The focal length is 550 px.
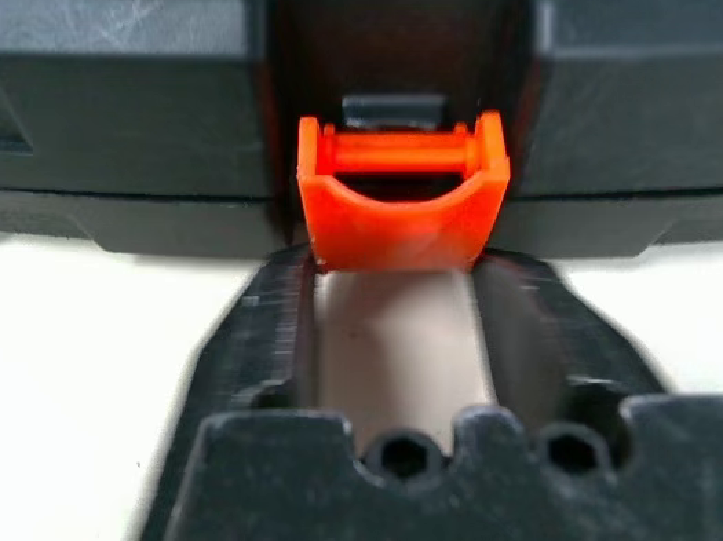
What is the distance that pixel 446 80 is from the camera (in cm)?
7.6

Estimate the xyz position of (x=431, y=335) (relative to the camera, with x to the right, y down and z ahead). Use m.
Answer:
(0.014, 0.013, 0.108)

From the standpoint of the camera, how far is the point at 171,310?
0.346ft

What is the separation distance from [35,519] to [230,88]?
7.7cm

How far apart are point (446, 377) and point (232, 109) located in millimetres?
63

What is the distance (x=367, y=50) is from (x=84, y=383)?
7.7 centimetres

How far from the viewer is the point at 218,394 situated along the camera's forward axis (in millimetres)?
63

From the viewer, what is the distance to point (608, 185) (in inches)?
3.22

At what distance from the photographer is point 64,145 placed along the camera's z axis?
2.96 inches

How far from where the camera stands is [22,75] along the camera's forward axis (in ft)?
0.21

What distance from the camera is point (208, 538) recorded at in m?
0.05

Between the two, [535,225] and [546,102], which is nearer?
[546,102]

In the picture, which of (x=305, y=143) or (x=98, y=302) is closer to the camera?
(x=305, y=143)

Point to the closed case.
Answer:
[101, 88]

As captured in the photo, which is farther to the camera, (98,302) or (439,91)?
(98,302)

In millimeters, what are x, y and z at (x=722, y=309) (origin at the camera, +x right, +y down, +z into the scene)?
(74, 8, 111)

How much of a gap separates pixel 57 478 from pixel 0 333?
3.1cm

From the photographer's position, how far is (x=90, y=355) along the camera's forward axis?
0.334 feet
